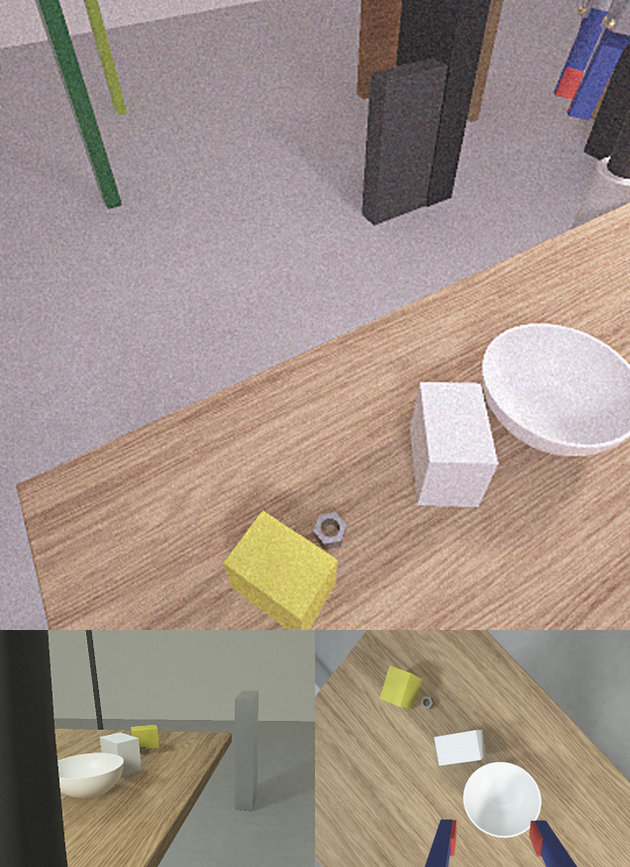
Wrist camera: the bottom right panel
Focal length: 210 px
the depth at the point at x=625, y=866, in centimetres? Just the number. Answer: 42.3
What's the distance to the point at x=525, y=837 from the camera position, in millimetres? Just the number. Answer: 458
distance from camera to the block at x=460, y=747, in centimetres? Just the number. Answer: 38.6
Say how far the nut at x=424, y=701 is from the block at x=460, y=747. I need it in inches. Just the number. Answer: 6.2
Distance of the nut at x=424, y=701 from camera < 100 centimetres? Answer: yes
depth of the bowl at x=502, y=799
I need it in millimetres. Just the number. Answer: 456
